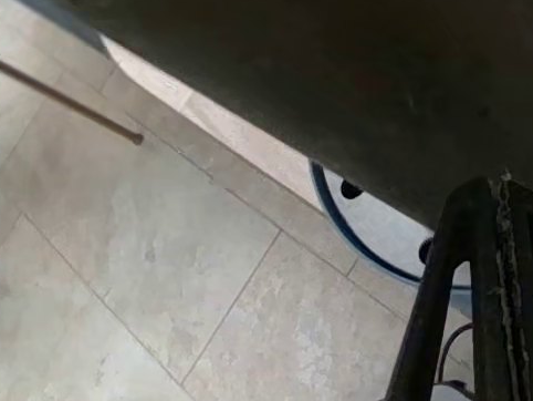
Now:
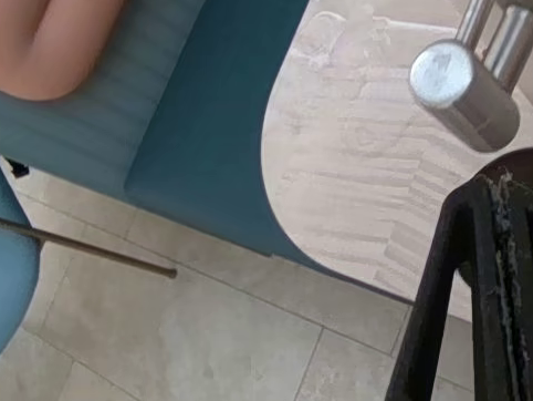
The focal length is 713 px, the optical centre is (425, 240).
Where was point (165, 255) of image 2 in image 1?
[135, 117]
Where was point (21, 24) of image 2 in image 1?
out of view
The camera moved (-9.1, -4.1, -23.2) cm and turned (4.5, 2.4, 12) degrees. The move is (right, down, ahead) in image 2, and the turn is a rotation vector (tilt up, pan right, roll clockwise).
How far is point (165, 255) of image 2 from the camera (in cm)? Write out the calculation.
Same point in image 1: (135, 117)
Lens distortion: small
Corrected for the turn = (135, 117) rotated by (-4.5, -2.4, -12) degrees = (88, 238)
Parallax in x = 88 - 165 = -77 px
Pixels from centre = 88 - 425 = -337 px
Depth = (focal length × move right - pixels from centre × move ahead) / parallax = (713 × (-9.1) - (-337) × (-23.2)) / (-77) = (-6488.3 - 7818.4) / (-77) = -14306.7 / (-77) = 185.8 cm
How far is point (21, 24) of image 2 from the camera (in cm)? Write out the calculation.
Same point in image 1: out of view, so can't triangulate
Depth ≈ 104.1 cm
